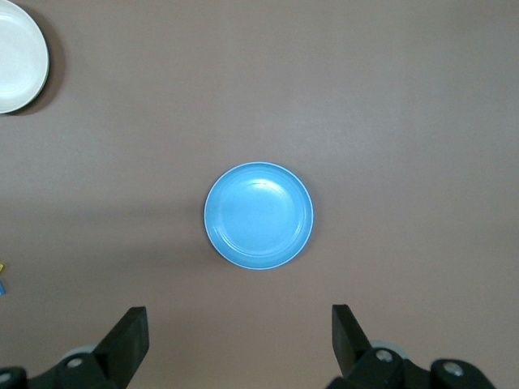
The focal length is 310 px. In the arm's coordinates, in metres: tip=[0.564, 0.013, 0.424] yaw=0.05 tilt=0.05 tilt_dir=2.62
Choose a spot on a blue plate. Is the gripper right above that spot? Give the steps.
Blue plate: at (258, 214)
Spot straight below the gripper: (262, 207)
Gap right in the picture ≈ -0.008 m
Gap up in the picture ≈ -0.014 m
Picture right, in the arm's axes = (cos(yaw), sin(yaw)) = (cos(0.05), sin(0.05)) = (0.999, 0.050)
Picture up, in the arm's axes = (-sin(yaw), cos(yaw)) = (-0.050, 0.999)
Move = gap right × picture right + gap up × picture up = -0.008 × (0.999, 0.050) + (-0.014) × (-0.050, 0.999) = (-0.007, -0.014) m
Goal = tip + move = (0.564, 0.013) + (-0.007, -0.014) = (0.557, -0.001) m
Distance to move = √((-0.007)² + (-0.014)²) = 0.016 m
Lined up (within 0.02 m)? 0.016 < 0.02, so yes
